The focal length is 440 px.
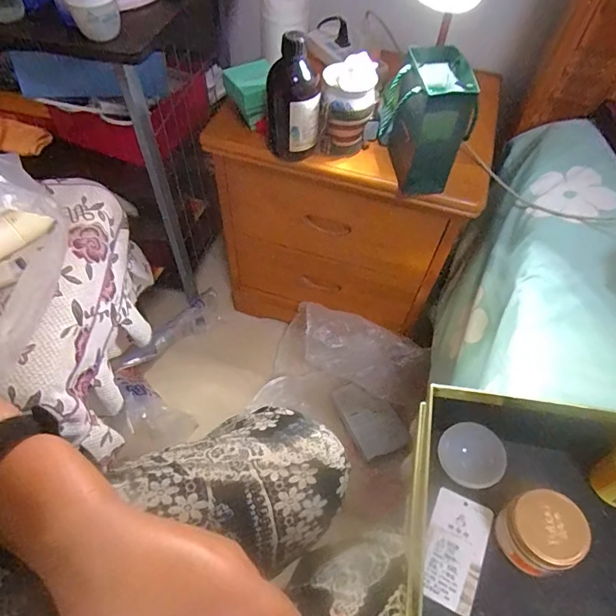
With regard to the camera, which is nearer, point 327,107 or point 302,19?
point 327,107

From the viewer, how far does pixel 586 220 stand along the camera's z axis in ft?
1.905

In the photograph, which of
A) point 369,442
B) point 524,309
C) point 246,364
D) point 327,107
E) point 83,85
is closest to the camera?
point 524,309

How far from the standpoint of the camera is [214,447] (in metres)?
0.469

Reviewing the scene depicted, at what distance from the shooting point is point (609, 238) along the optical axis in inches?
22.05

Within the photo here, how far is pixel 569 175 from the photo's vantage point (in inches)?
24.69

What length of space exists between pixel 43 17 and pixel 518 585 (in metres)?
0.826

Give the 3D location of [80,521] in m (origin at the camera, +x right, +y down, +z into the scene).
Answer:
(-0.112, 0.105, 0.214)

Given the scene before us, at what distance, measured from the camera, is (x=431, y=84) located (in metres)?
0.563

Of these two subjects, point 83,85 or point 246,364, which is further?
point 246,364

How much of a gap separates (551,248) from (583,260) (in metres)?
0.038

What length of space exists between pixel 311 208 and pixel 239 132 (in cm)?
17.2

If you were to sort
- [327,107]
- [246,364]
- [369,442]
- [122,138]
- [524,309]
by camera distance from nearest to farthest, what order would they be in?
[524,309]
[327,107]
[122,138]
[369,442]
[246,364]

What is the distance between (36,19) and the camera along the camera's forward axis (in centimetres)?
56.8

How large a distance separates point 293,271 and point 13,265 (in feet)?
1.698

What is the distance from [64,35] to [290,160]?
12.94 inches

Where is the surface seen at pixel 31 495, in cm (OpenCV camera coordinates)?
(-13.9, 9.4, 21.9)

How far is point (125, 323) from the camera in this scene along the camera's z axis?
0.701 meters

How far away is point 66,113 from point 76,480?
28.83 inches

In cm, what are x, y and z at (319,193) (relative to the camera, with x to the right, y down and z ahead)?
(1.9, -19.0, 71.9)

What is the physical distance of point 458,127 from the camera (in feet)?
1.787

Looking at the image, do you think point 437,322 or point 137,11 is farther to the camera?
point 437,322

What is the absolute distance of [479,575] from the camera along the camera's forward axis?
369 millimetres
